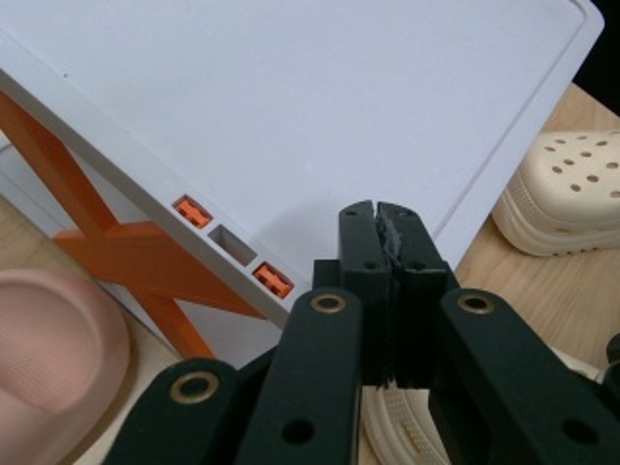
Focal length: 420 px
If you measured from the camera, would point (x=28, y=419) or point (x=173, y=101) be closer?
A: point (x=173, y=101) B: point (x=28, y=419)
A
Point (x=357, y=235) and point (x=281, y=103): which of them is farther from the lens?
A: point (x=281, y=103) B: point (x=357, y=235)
A
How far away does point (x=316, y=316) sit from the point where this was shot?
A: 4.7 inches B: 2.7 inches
B
